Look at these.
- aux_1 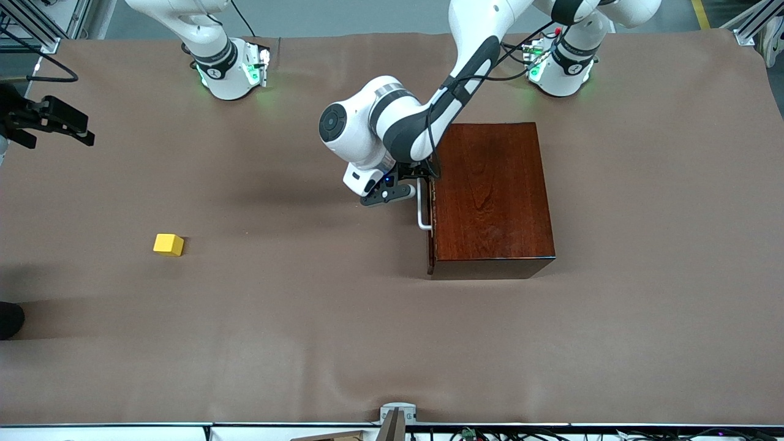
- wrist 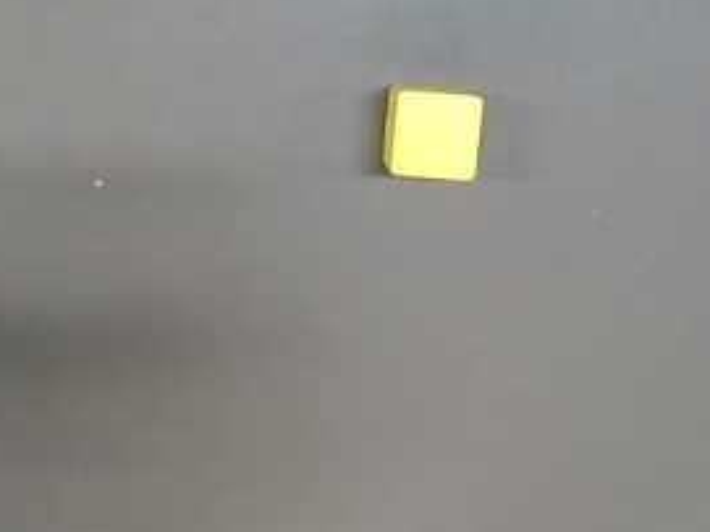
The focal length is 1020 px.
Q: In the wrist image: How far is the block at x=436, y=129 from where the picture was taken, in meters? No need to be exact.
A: Roughly 0.59 meters from the viewpoint.
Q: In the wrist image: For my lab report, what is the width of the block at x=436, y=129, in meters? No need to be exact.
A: 0.06 meters wide.
